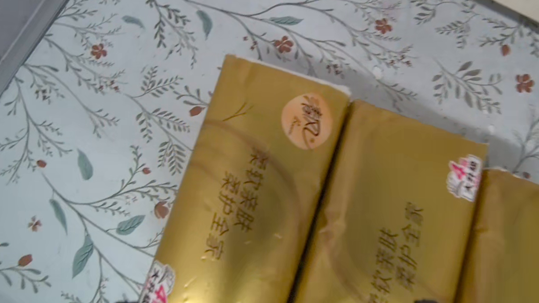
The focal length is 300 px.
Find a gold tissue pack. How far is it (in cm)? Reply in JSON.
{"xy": [221, 271], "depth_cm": 15.3}
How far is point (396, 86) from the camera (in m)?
0.255
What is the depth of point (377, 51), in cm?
26.1
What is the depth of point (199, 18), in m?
0.268
